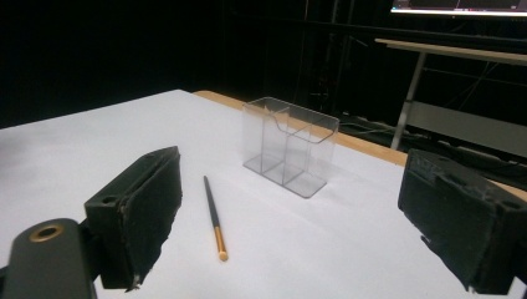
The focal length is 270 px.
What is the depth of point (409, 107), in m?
1.601
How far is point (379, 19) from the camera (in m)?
1.541
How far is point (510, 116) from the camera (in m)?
1.589
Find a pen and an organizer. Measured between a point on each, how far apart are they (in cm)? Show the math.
Pen: at (221, 252), depth ≈ 27.7 cm
Organizer: at (279, 160), depth ≈ 37.8 cm
Difference across the image ≈ 11.1 cm
Depth difference = 37.8 − 27.7 = 10.1 cm
Distance = √(difference across the image² + depth difference²) = √(11.1² + 10.1²) = 15.0 cm
